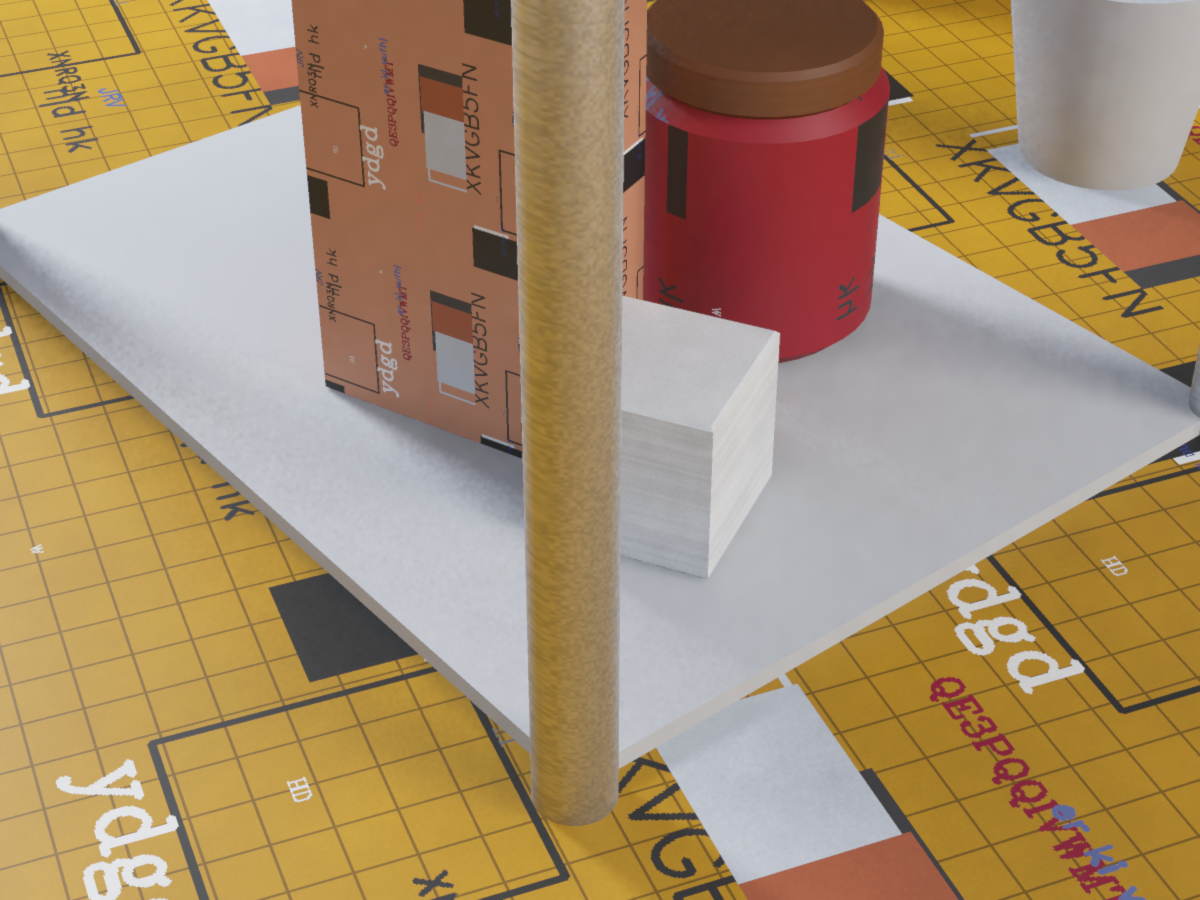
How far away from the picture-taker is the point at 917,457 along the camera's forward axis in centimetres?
64.8

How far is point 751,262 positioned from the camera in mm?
658

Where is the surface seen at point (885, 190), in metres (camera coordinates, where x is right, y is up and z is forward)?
(0.102, 0.093, 0.787)

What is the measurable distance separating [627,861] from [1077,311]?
0.935 ft

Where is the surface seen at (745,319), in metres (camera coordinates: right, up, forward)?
(0.044, 0.040, 0.670)

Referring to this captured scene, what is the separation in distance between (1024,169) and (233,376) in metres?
0.30

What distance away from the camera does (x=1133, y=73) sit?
29.54 inches

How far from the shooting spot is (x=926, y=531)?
2.034 ft

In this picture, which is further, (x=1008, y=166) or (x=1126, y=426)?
(x=1008, y=166)

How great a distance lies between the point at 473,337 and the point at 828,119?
12.1 centimetres

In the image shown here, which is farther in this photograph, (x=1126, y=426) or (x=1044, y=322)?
(x=1044, y=322)

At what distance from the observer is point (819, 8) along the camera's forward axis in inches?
26.01

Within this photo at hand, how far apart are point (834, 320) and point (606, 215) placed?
0.25 metres

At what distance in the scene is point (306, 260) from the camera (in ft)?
2.42

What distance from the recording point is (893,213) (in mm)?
774

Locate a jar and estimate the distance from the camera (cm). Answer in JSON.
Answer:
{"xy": [765, 163], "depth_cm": 63.8}

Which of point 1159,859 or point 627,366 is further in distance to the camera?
point 627,366

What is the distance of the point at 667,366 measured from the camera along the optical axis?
1.952 ft
